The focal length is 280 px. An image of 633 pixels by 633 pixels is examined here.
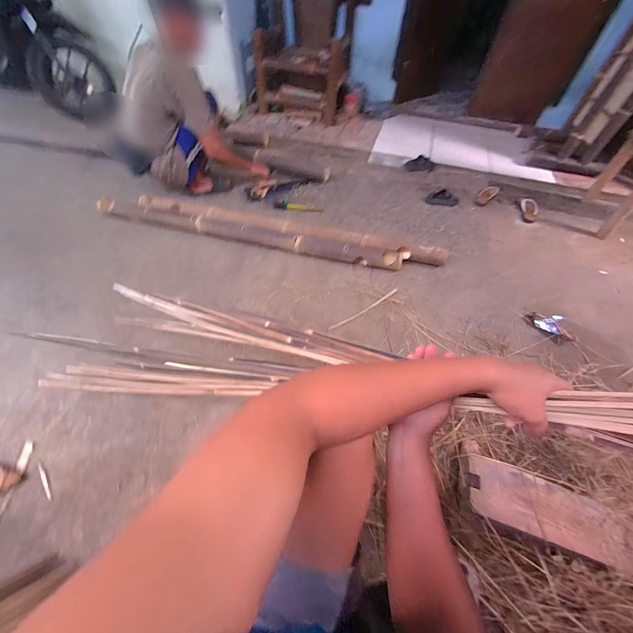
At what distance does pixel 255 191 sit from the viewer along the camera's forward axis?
5.220ft

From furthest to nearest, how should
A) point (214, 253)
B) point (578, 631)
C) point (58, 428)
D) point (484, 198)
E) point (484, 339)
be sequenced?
point (484, 198) → point (214, 253) → point (484, 339) → point (58, 428) → point (578, 631)

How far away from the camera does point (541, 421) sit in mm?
335

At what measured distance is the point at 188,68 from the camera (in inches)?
45.16

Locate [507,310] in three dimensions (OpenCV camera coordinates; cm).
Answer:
(80.1, -2.4, 116.8)

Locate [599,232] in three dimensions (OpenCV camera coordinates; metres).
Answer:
(1.463, -0.436, 1.437)

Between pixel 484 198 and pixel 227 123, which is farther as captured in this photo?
pixel 227 123

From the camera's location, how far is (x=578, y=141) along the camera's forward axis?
1610 millimetres

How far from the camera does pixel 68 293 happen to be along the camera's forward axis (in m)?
1.090

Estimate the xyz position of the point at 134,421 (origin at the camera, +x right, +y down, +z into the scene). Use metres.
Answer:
(-0.534, 0.308, 0.817)

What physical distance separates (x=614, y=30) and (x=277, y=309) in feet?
7.837

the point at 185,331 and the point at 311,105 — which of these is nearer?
the point at 185,331

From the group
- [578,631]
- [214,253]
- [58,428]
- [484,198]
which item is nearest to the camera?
[578,631]

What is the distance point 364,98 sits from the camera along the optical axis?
215.2 cm

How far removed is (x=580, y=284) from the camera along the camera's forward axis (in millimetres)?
1311

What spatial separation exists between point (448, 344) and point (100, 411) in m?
1.180

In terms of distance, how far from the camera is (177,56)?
1121 millimetres

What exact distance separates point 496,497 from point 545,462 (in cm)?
29.6

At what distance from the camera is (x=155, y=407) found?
840 mm

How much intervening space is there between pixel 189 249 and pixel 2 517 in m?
0.963

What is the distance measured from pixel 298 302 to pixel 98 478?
807mm

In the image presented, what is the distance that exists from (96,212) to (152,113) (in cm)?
53.4

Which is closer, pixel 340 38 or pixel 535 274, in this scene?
pixel 535 274
